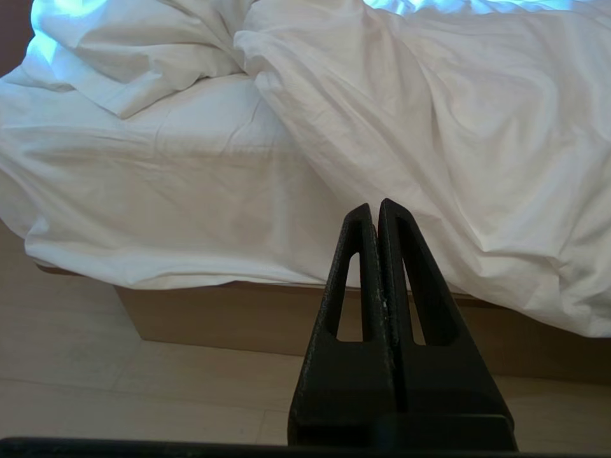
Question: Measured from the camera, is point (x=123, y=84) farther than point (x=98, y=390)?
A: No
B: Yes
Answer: A

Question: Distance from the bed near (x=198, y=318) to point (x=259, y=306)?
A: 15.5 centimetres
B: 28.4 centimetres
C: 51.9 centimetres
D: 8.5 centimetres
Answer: A

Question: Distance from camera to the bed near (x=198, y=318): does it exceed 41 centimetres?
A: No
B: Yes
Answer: B

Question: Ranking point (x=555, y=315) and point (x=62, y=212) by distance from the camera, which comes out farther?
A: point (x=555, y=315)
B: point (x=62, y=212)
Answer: B

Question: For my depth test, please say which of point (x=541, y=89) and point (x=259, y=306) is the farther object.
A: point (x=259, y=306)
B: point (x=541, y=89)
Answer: A

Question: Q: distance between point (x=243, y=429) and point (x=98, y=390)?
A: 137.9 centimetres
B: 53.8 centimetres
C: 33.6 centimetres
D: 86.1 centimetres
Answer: C

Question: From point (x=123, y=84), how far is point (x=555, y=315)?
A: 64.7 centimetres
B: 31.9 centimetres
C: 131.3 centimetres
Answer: A

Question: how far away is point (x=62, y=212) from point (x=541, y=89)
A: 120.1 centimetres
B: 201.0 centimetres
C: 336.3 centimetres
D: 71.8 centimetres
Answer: D

